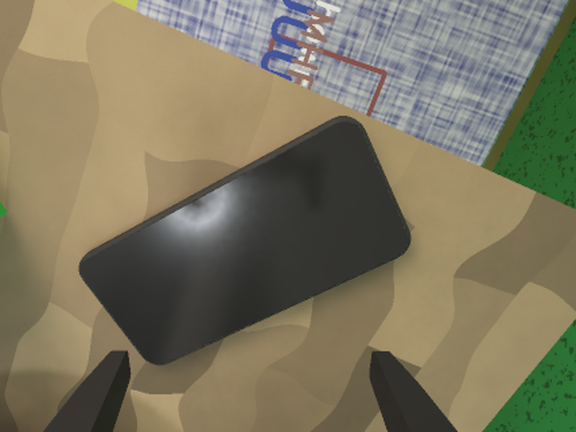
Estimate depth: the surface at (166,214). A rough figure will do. 219 millimeters
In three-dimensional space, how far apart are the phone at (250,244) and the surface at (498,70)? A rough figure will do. 137 millimeters
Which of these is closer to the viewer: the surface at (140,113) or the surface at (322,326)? the surface at (140,113)
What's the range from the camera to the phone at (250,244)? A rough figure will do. 227 millimeters
